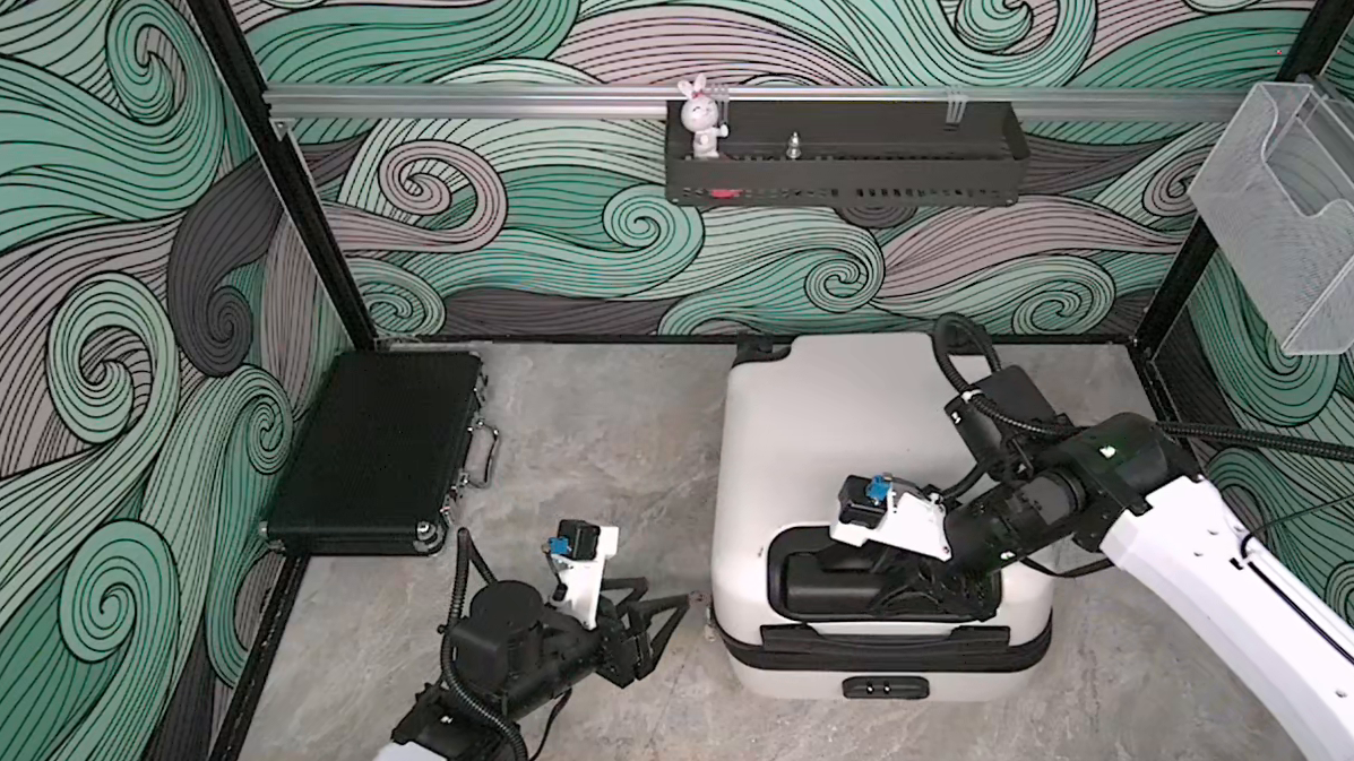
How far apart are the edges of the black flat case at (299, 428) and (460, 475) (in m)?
0.232
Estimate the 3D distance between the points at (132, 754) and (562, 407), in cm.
60.6
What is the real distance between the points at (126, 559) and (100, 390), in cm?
16.5
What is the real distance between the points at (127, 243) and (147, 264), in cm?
3.3
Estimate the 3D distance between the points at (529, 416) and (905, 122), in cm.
62.4
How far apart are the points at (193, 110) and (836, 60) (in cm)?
70.9
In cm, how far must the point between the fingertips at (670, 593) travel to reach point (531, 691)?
17.4
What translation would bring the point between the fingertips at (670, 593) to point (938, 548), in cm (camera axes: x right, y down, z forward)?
21.7, -7.4, -17.7
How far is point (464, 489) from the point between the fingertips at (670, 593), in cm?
37.4
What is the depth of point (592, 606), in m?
0.722
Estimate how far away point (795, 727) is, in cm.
87.1
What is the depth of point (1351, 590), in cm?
88.8
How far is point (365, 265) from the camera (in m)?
1.168
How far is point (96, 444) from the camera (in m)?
0.747
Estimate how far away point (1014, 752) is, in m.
0.849
